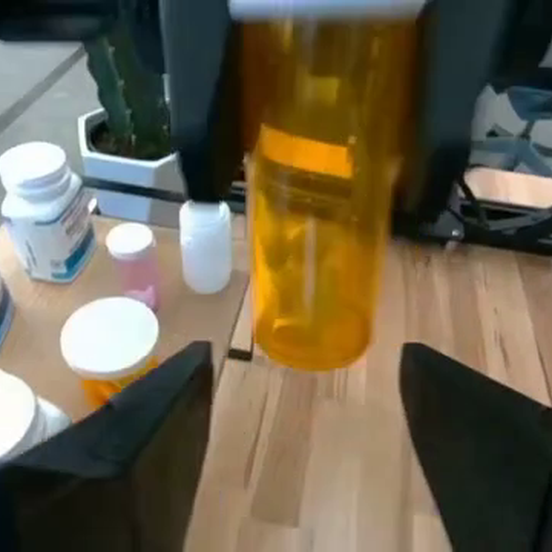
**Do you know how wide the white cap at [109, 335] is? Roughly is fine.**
About 0.05 m.

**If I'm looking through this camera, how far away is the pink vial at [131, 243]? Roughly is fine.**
About 0.29 m.

